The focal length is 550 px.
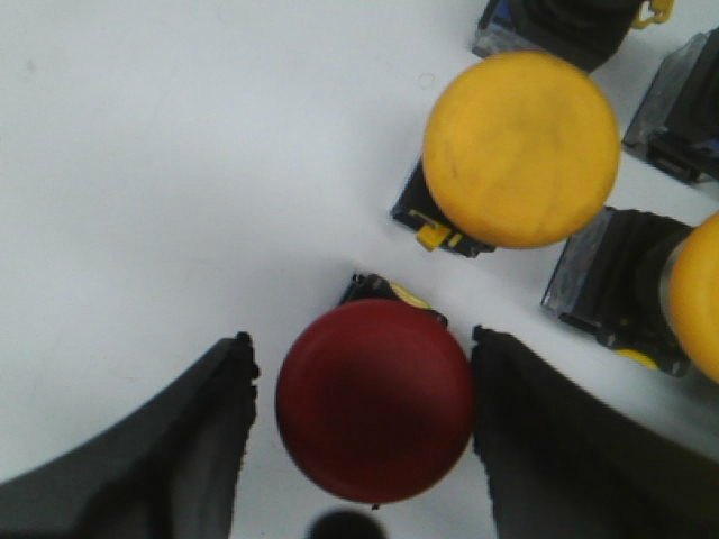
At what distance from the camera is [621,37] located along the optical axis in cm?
14.9

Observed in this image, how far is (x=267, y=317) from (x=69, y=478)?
0.112 m

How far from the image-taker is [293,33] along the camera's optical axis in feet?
0.594

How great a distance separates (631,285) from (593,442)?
0.081 m

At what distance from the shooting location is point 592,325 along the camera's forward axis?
0.490 ft

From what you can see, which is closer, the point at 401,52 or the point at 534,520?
the point at 534,520

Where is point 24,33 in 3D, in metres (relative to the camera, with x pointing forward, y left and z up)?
(0.178, 0.108, 0.068)

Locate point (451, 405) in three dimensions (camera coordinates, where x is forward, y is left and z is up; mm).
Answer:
(104, -17, -30)

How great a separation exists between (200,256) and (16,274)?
0.058 metres

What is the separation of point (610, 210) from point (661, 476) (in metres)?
0.109

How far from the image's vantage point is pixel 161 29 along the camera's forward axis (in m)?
0.180

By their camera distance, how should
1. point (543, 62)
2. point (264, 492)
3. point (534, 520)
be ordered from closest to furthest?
point (534, 520) < point (543, 62) < point (264, 492)

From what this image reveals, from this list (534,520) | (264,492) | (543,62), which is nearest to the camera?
(534,520)

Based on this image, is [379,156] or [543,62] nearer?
[543,62]

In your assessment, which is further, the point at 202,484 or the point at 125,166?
the point at 125,166

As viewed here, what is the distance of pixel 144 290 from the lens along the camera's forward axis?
0.177 meters

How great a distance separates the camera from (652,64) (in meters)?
0.184

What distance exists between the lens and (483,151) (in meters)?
0.105

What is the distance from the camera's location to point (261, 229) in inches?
7.04

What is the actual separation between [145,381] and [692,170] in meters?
0.184

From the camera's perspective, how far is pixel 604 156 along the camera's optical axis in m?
0.106

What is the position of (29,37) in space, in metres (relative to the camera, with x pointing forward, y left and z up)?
(0.179, 0.106, 0.067)

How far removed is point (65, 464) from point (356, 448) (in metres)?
0.050
